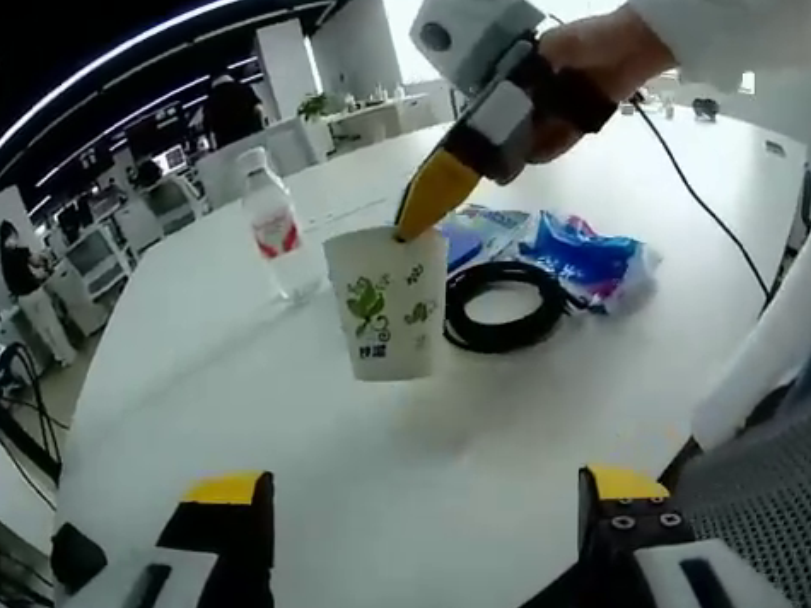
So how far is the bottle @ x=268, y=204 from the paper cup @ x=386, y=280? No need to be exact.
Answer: In the real scene, the bottle @ x=268, y=204 and the paper cup @ x=386, y=280 are separated by 22cm, point to point.
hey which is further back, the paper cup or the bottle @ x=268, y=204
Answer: Of the paper cup and the bottle @ x=268, y=204, the more distant from the viewpoint is the bottle.
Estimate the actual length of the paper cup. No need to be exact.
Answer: Physically, the paper cup is about 8cm in length.
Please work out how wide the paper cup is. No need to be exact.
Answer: The real-world width of the paper cup is close to 6cm.
